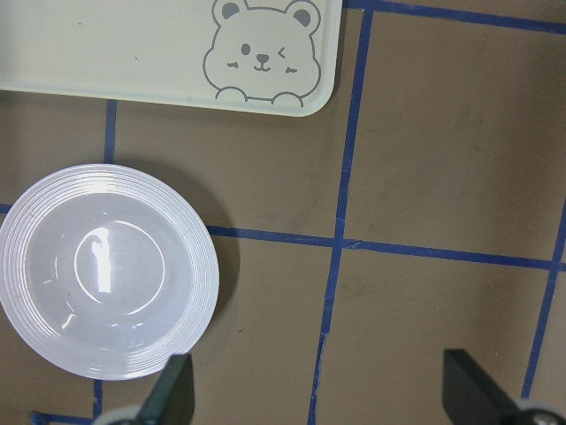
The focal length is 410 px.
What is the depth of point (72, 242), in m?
0.423
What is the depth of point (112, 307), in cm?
44.0
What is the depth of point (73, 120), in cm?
41.5
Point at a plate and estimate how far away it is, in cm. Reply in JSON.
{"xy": [109, 265], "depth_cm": 43.3}
